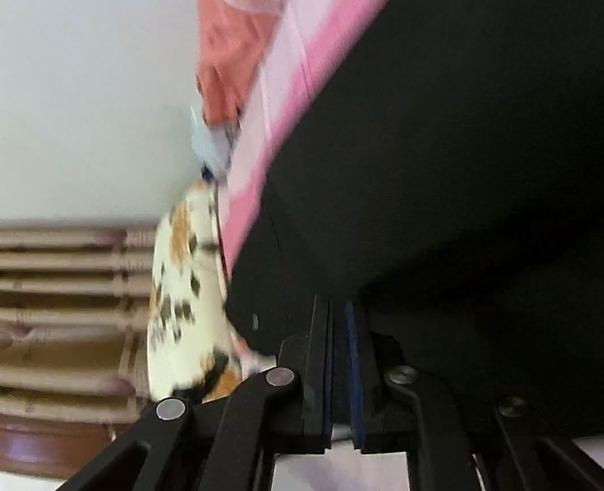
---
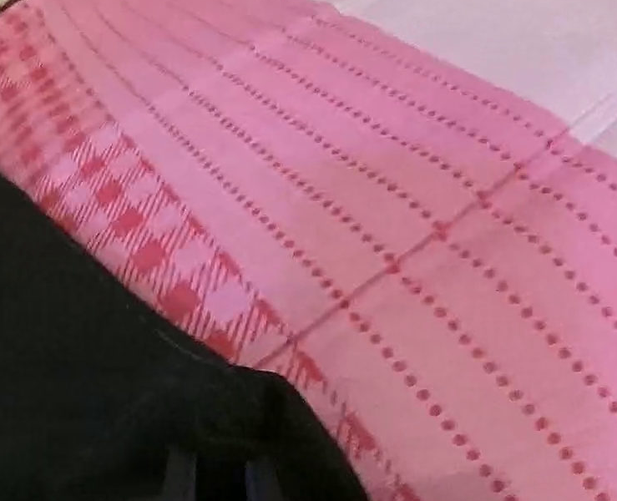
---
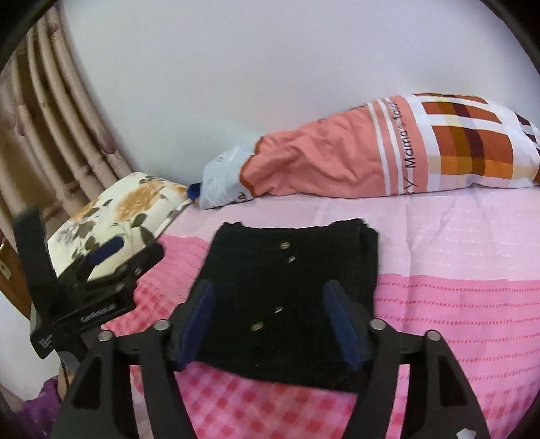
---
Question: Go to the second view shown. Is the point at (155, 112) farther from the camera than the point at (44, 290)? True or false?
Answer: true

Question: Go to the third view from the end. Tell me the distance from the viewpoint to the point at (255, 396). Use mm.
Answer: 75 mm

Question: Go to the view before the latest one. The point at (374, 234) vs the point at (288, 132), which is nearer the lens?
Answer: the point at (374, 234)

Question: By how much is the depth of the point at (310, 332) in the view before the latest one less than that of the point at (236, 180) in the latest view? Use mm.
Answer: 281 mm

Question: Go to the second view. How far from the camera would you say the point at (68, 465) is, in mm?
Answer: 129 mm

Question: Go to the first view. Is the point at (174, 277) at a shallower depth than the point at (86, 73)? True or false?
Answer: false

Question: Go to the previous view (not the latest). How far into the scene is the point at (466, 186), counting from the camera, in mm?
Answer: 180 mm

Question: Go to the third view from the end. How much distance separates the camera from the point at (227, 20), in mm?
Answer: 492 mm

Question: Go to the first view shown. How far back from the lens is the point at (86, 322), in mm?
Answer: 1059 mm

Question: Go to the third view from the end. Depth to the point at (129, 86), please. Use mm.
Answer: 679 mm

